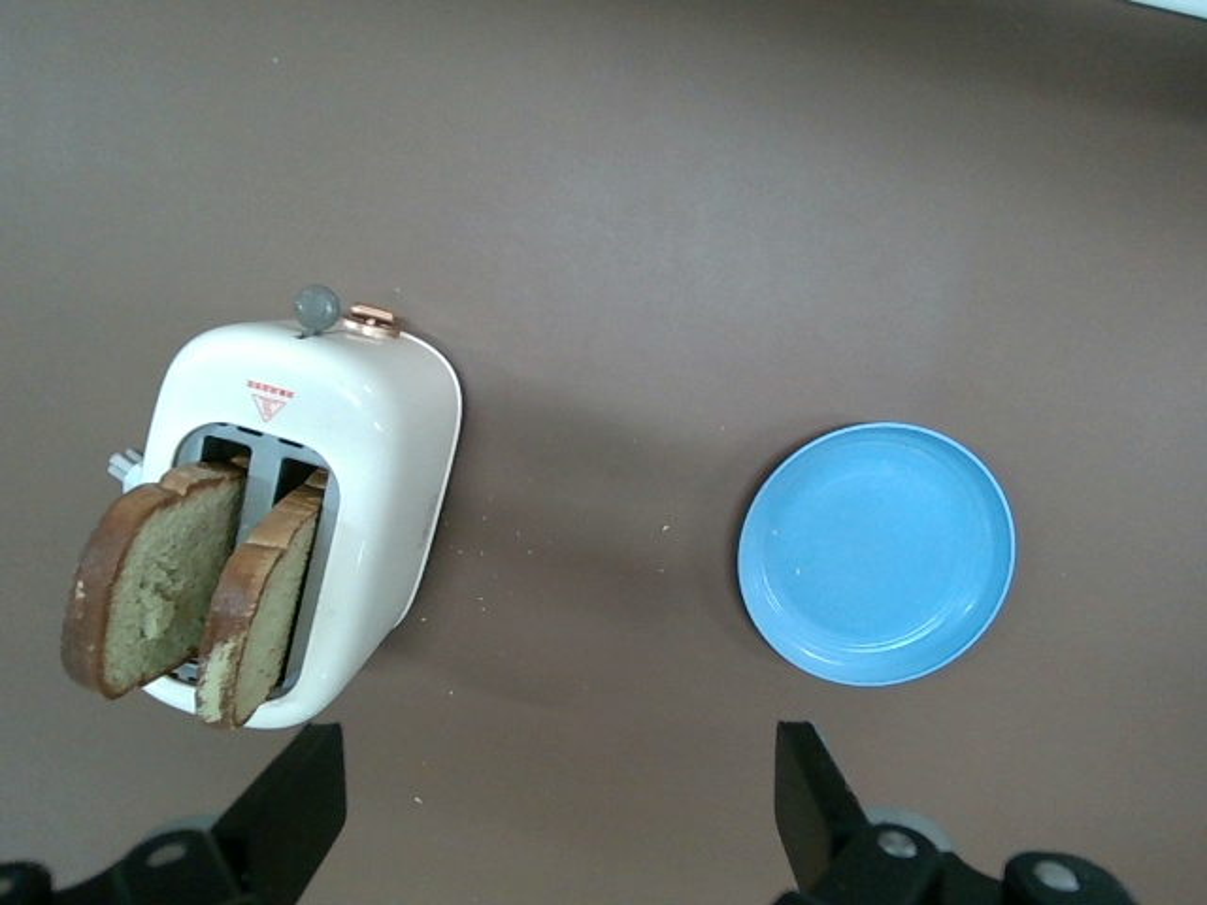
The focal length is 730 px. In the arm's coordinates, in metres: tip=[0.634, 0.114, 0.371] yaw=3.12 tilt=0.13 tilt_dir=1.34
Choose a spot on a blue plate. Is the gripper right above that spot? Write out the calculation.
Blue plate: pixel (877, 553)
Where the gripper would land: (609, 434)
Offset right in the image ≈ 0.198 m
Offset up in the image ≈ -0.091 m
Image right, in the arm's axes = (cos(yaw), sin(yaw)) = (cos(3.12), sin(3.12)) = (-1.000, 0.022)
Image up, in the arm's axes = (-sin(yaw), cos(yaw)) = (-0.022, -1.000)
Move = offset right × image right + offset up × image up = 0.198 × (-1.000, 0.022) + (-0.091) × (-0.022, -1.000) = (-0.196, 0.095) m
Goal = tip + move = (0.634, 0.114) + (-0.196, 0.095) = (0.438, 0.209) m
Distance to move = √((-0.196)² + 0.095²) = 0.218 m
Lined up (within 0.02 m)? 0.218 ≥ 0.02, so no
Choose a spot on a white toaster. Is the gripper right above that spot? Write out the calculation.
White toaster: pixel (361, 434)
Where the gripper would land: (609, 434)
Offset right in the image ≈ -0.122 m
Offset up in the image ≈ 0.031 m
Image right, in the arm's axes = (cos(yaw), sin(yaw)) = (cos(3.12), sin(3.12)) = (-1.000, 0.022)
Image up, in the arm's axes = (-sin(yaw), cos(yaw)) = (-0.022, -1.000)
Move = offset right × image right + offset up × image up = -0.122 × (-1.000, 0.022) + 0.031 × (-0.022, -1.000) = (0.121, -0.034) m
Goal = tip + move = (0.634, 0.114) + (0.121, -0.034) = (0.755, 0.080) m
Distance to move = √(0.121² + (-0.034)²) = 0.126 m
Lined up (within 0.02 m)? 0.126 ≥ 0.02, so no
